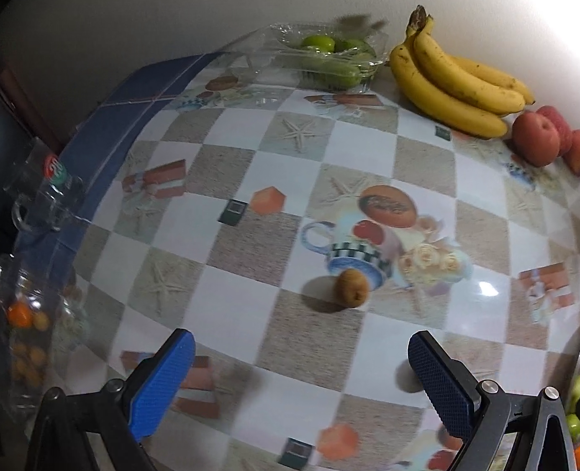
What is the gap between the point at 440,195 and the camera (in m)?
0.21

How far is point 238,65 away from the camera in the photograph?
0.34 m

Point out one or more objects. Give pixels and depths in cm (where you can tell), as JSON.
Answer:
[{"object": "small brown fruit", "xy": [352, 286], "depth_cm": 16.0}, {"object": "clear container", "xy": [23, 329]}, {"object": "glass mug", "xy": [44, 195]}]

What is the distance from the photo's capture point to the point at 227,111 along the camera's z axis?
0.28 metres

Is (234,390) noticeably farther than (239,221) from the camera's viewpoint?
No

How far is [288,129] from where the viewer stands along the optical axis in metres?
0.25

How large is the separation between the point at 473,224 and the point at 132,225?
1.087 feet

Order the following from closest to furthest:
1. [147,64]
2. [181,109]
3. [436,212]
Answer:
[436,212]
[181,109]
[147,64]

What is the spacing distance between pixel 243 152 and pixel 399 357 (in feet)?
0.76

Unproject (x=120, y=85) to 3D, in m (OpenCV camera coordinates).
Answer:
(-0.379, -0.343, 0.409)

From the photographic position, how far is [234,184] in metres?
0.23

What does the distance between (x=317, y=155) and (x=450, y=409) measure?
0.22 meters

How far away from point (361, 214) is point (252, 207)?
0.09 meters

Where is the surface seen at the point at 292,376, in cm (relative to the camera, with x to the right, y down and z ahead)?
(0.1, 9.8, 16.0)

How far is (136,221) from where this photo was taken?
0.23 meters

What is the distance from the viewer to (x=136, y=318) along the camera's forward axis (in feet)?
0.62

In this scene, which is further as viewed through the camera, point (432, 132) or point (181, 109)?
point (181, 109)

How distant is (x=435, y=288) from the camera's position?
0.569ft
